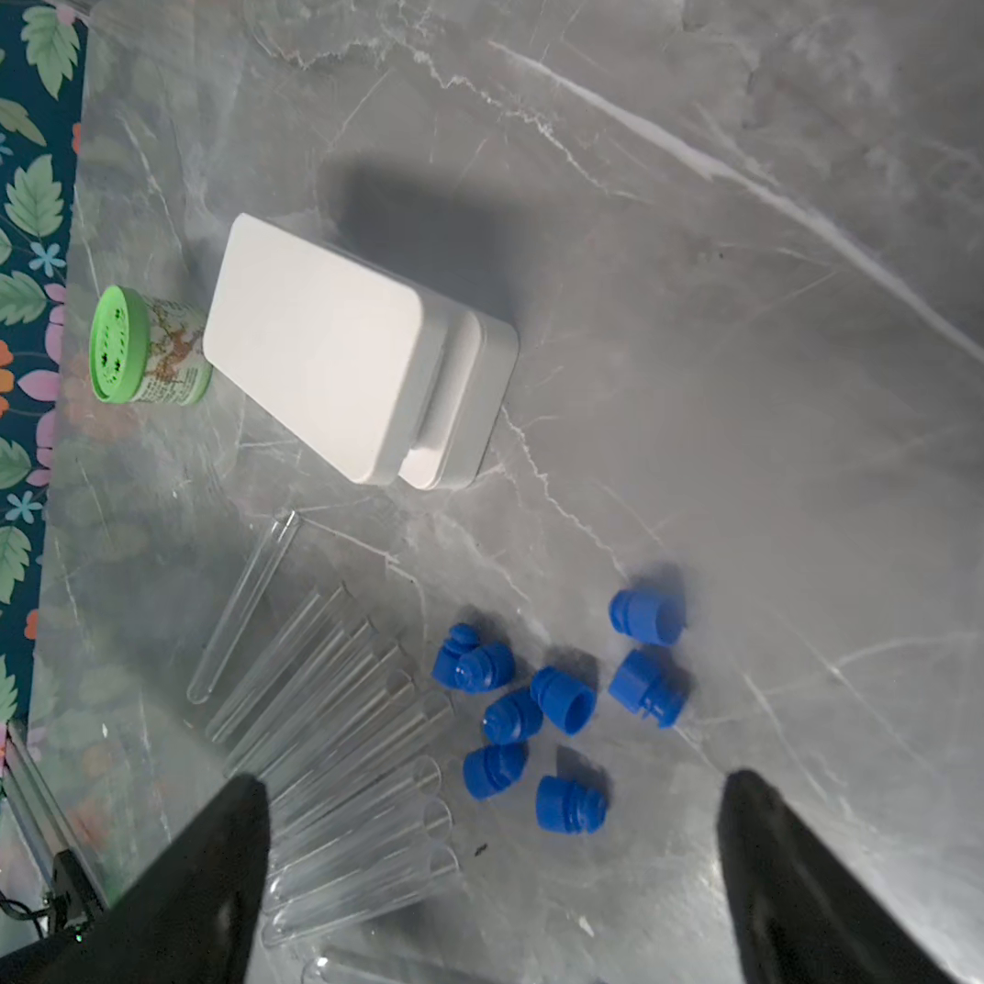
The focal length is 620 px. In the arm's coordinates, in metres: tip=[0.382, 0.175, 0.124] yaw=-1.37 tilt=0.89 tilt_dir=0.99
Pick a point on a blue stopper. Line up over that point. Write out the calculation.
Blue stopper: pixel (561, 693)
Going straight down, the gripper lands at: (736, 682)
Offset right in the picture ≈ -0.052 m
Offset up in the picture ≈ -0.009 m
Picture right, in the arm's axes = (cos(yaw), sin(yaw)) = (cos(-1.37), sin(-1.37)) = (0.199, -0.980)
Picture up, in the arm's axes = (-sin(yaw), cos(yaw)) = (0.980, 0.199)
Move = offset right × picture right + offset up × picture up = -0.052 × (0.199, -0.980) + (-0.009) × (0.980, 0.199) = (-0.019, 0.049) m
New position = tip + move = (0.382, 0.175) + (-0.019, 0.049) = (0.363, 0.224) m
Length of the move = √((-0.019)² + 0.049²) = 0.053 m
Already lined up (within 0.02 m)? 0.053 ≥ 0.02, so no
